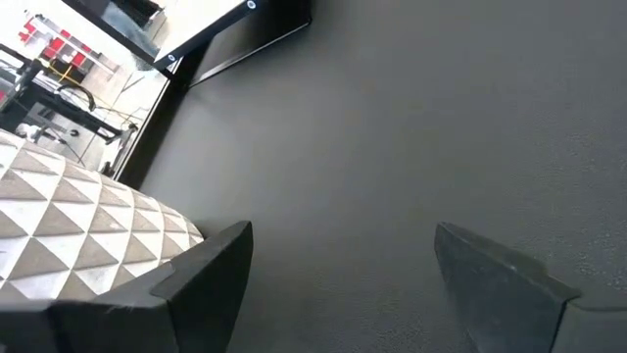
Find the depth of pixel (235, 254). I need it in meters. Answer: 0.089 meters
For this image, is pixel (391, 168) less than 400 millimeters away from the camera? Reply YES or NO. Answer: YES
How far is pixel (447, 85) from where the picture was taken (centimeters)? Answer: 15.6 centimeters
